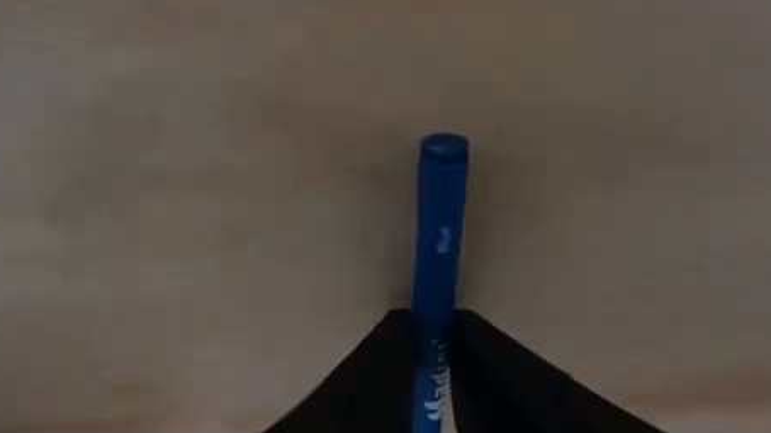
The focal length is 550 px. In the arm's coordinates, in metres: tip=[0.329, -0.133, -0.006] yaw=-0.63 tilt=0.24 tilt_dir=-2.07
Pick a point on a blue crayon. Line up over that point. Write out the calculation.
Blue crayon: at (437, 255)
Spot straight below the gripper: (433, 309)
Offset right in the picture ~ -0.001 m
Offset up in the picture ~ 0.022 m
Picture right, in the arm's axes = (cos(yaw), sin(yaw)) = (cos(-0.63), sin(-0.63)) = (0.808, -0.589)
Picture up, in the arm's axes = (-sin(yaw), cos(yaw)) = (0.589, 0.808)
Move = offset right * picture right + offset up * picture up = -0.001 * (0.808, -0.589) + 0.022 * (0.589, 0.808) = (0.012, 0.018) m
New position = tip + move = (0.329, -0.133) + (0.012, 0.018) = (0.341, -0.115) m
Distance to move = sqrt(0.012**2 + 0.018**2) = 0.022 m
Already lined up (within 0.02 m)? 0.022 >= 0.02, so no
